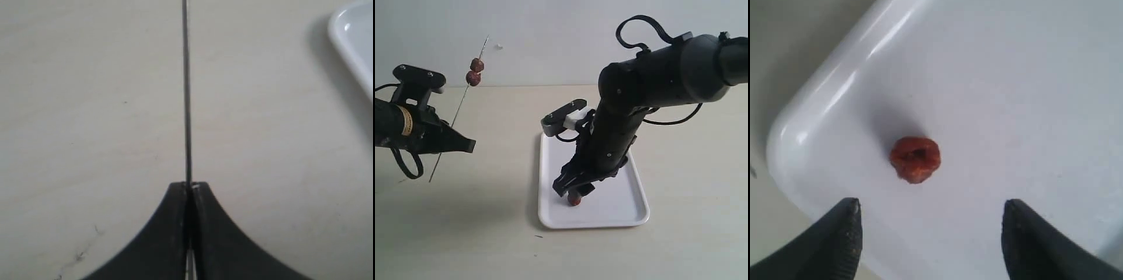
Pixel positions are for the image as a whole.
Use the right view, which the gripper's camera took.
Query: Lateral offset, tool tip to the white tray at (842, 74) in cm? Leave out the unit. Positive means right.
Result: -4.5
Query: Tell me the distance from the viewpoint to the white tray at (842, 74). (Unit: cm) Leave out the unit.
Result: 16.7
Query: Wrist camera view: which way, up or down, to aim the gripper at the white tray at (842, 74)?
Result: up
